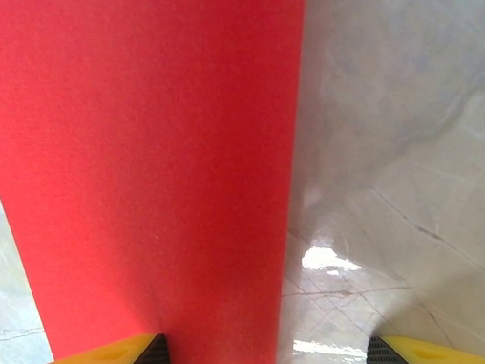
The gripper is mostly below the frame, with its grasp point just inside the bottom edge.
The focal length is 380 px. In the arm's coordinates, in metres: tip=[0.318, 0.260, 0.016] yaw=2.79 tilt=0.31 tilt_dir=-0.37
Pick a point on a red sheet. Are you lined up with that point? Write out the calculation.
Red sheet: at (132, 103)
Where the gripper would land: (277, 334)
Error right in the picture ≈ -0.032 m
Error up in the picture ≈ 0.059 m
Picture right, in the arm's axes = (cos(yaw), sin(yaw)) = (cos(2.79), sin(2.79)) = (-0.939, 0.344)
Picture up, in the arm's axes = (-sin(yaw), cos(yaw)) = (-0.344, -0.939)
Move = error right × picture right + error up × picture up = -0.032 × (-0.939, 0.344) + 0.059 × (-0.344, -0.939) = (0.010, -0.066) m
Goal = tip + move = (0.318, 0.260) + (0.010, -0.066) = (0.328, 0.194) m
Distance to move = √(0.010² + (-0.066)²) = 0.067 m
Lined up (within 0.02 m)? 0.067 ≥ 0.02, so no
